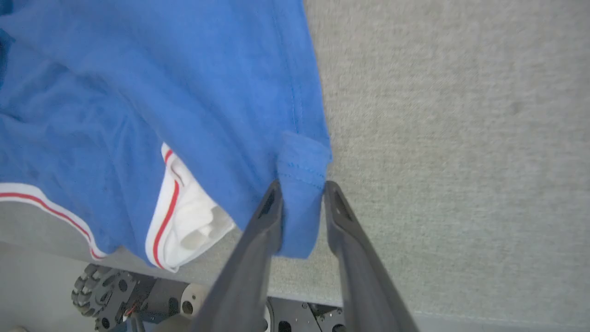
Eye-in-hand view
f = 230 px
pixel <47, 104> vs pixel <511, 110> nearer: pixel <511, 110>
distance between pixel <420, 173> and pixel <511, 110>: 5.0 cm
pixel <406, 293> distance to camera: 11.9 cm
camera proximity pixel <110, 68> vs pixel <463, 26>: pixel <463, 26>
